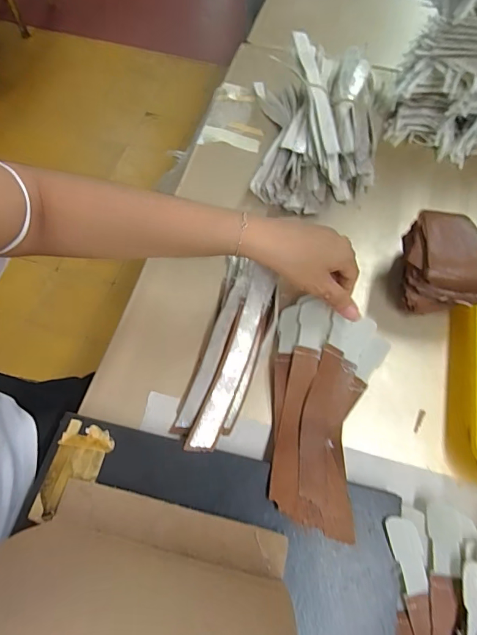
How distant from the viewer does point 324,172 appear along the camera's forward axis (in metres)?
0.472

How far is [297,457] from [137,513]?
139 mm

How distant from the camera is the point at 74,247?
13.65 inches

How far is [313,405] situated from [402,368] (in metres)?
0.111

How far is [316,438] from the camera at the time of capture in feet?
1.165

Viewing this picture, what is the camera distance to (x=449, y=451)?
0.378 meters

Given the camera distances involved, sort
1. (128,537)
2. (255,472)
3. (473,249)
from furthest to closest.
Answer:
(473,249) > (255,472) > (128,537)

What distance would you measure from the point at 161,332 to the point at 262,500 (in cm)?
19.7

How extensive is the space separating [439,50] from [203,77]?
5.083ft

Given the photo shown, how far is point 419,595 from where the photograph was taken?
306mm

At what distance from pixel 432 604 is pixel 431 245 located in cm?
30.6

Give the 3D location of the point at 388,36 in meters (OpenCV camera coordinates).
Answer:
(0.269, -0.504, 0.709)

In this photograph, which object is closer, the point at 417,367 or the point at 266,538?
the point at 266,538

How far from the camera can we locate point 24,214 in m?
0.304

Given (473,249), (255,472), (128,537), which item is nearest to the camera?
(128,537)

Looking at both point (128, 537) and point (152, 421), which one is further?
point (152, 421)

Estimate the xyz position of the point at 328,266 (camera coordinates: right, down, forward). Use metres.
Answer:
(0.082, -0.046, 0.358)

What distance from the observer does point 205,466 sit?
0.343 m

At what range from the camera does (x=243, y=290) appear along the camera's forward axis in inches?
15.60

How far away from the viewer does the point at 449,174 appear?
538 millimetres

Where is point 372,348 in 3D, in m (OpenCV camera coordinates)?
(0.141, 0.032, 0.414)

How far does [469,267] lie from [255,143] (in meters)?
0.325

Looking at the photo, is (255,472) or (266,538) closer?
(266,538)
